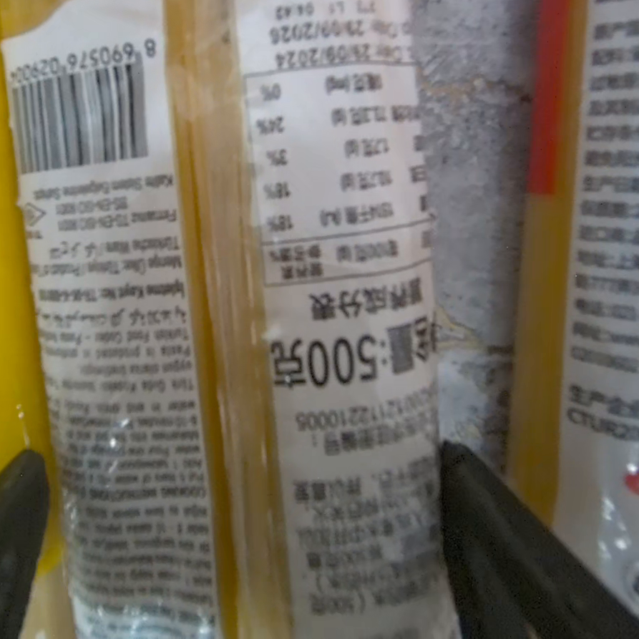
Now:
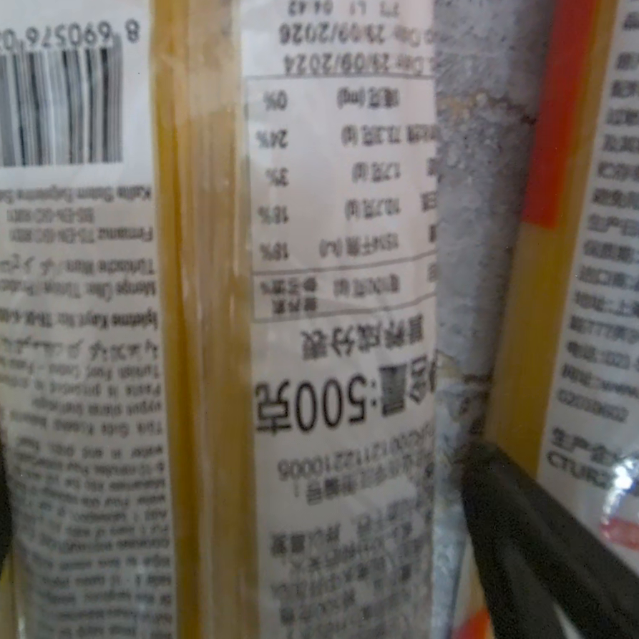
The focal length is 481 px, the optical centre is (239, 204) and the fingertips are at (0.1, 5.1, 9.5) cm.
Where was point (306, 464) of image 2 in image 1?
[322, 417]
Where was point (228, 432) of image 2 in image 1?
[250, 387]
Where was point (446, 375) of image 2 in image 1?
[469, 346]
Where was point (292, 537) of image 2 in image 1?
[313, 485]
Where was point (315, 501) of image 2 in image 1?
[333, 453]
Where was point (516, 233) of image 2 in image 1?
[524, 206]
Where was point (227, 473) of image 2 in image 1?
[251, 424]
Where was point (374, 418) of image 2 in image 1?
[385, 376]
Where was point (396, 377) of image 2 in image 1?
[403, 337]
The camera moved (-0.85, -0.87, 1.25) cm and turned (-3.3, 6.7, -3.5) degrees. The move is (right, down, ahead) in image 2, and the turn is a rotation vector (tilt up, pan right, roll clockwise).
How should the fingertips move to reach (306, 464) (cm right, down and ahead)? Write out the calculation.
Same point in image 1: (322, 417)
Lens distortion: small
Without the rotation = (322, 417) rotated by (3.3, -6.7, 3.5) degrees = (252, 385)
Disparity in y = 385 − 464 = -79 px
Pixels from centre = 385 − 204 = 181 px
Depth = (focal length × move down − pixels from centre × move ahead) / disparity = (481 × (-0.87) − 181 × 1.25) / (-79) = (-418.47 − 226.25) / (-79) = -644.72 / (-79) = 8.2 cm
Right of the camera ≈ 1.1 cm
Down from the camera ≈ 4.1 cm
Offset = (right, down, depth) − fingertips = (1.1, 4.1, 8.2) − (0.1, 5.1, 9.5) = (1.0, -1.0, -1.3) cm
Between the fingers? maybe
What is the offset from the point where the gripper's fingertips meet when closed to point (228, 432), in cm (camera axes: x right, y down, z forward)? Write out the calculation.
Same point in image 1: (250, 387)
Lens distortion: small
Without the rotation = (250, 387) rotated by (3.3, -6.7, 3.5) degrees = (184, 355)
Disparity in y = 355 − 432 = -77 px
Pixels from centre = 355 − 204 = 151 px
Depth = (focal length × move down − pixels from centre × move ahead) / disparity = (481 × (-0.87) − 151 × 1.25) / (-77) = (-418.47 − 188.75) / (-77) = -607.22 / (-77) = 7.9 cm
Right of the camera ≈ -0.2 cm
Down from the camera ≈ 3.5 cm
Offset = (right, down, depth) − fingertips = (-0.2, 3.5, 7.9) − (0.1, 5.1, 9.5) = (-0.3, -1.6, -1.6) cm
Between the fingers? no
